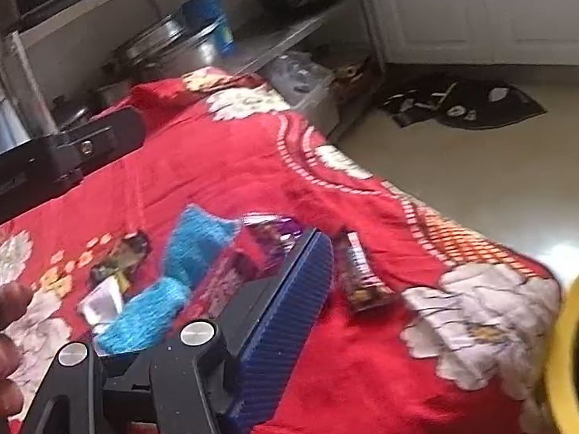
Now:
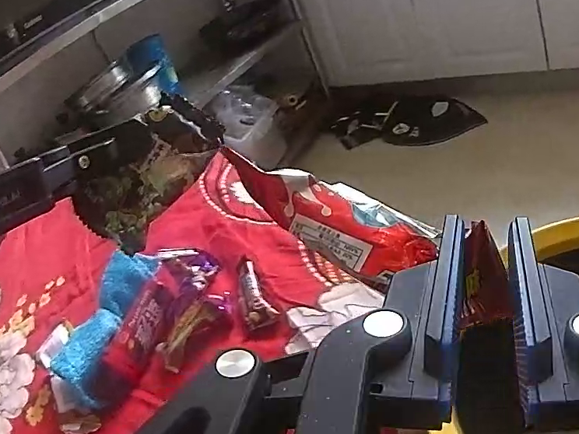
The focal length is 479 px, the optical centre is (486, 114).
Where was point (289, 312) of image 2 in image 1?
[406, 292]
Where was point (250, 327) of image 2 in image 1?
[357, 307]
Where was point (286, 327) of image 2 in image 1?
[403, 309]
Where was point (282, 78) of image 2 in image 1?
[337, 51]
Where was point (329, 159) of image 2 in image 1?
[381, 135]
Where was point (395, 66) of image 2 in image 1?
[455, 47]
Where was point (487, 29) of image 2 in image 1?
[554, 19]
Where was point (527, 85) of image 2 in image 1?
out of view
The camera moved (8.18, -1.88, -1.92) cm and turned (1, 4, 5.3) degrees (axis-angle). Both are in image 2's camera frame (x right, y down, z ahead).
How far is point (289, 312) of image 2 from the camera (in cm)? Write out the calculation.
In image 1: (406, 292)
Lens distortion: too large to triangulate
Depth ≈ 30.6 cm
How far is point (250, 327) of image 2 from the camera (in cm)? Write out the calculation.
In image 1: (357, 307)
Lens distortion: too large to triangulate
Depth ≈ 29.8 cm
